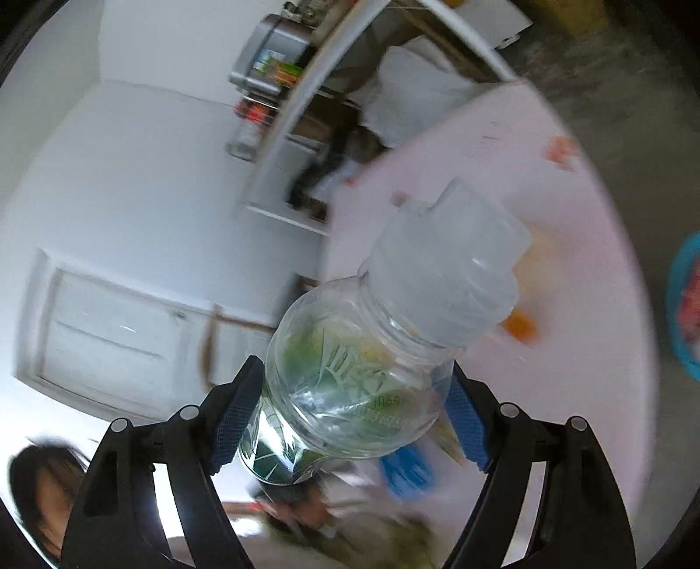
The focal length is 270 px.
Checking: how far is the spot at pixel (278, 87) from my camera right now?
Maybe 24.5 in.
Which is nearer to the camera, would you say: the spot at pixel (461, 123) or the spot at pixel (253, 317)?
The spot at pixel (461, 123) sits closer.
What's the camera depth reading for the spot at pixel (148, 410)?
Looks like 49.7 in.
